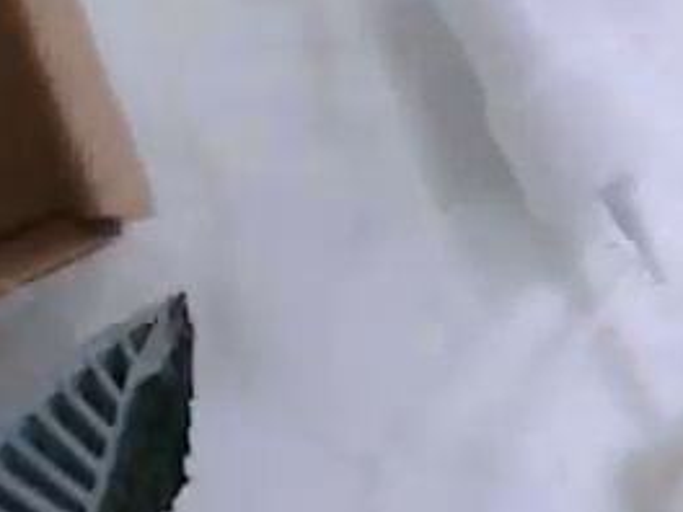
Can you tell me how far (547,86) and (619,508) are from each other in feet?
0.207

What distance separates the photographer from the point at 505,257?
0.174 meters

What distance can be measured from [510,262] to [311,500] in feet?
0.149

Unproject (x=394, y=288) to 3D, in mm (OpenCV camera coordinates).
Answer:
(8, 5, 173)

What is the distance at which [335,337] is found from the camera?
6.77 inches

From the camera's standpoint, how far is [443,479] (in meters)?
0.176

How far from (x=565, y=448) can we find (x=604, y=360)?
14 millimetres

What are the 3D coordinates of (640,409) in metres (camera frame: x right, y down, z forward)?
(0.044, 0.023, 0.179)

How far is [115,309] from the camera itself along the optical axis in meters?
0.168

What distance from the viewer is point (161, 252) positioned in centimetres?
16.8

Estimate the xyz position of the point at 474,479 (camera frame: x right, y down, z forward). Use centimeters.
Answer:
(1.9, 3.3, 17.6)

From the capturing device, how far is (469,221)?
173 mm

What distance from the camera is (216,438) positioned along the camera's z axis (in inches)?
6.78

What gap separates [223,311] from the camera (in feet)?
0.556

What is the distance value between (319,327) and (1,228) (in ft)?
0.159

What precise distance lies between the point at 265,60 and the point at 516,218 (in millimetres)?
44

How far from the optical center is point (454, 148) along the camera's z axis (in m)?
0.172

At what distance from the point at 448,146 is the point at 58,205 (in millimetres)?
58
